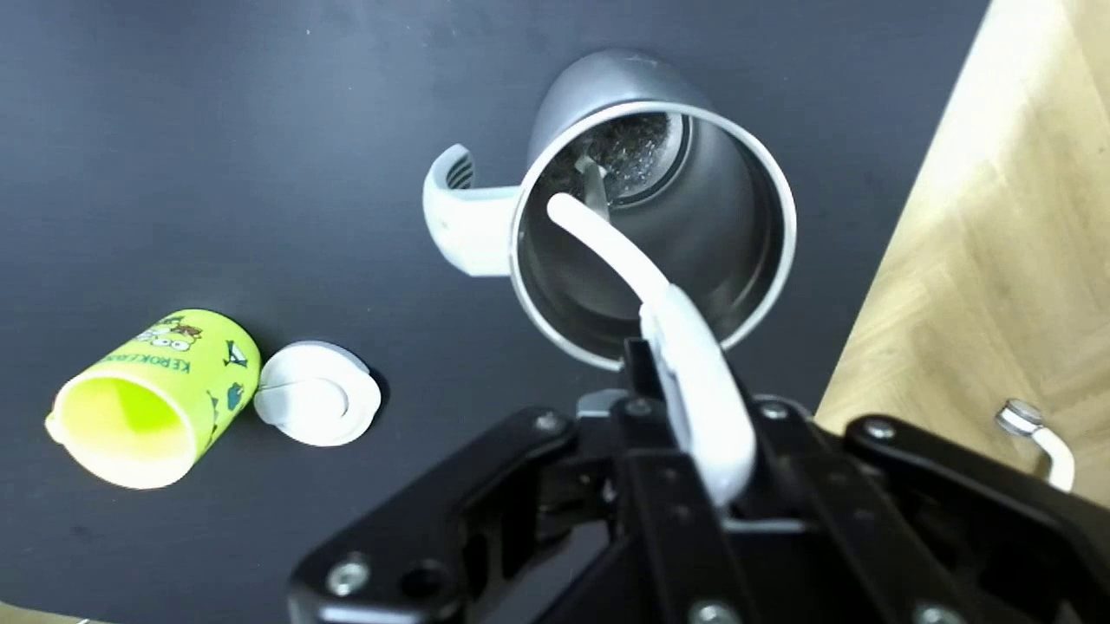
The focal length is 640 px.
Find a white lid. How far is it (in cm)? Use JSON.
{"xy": [317, 397], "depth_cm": 46.7}
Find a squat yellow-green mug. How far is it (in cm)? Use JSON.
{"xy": [144, 410], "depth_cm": 44.8}
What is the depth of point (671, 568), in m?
0.076
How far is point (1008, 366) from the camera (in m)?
1.274
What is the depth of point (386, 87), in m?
0.393
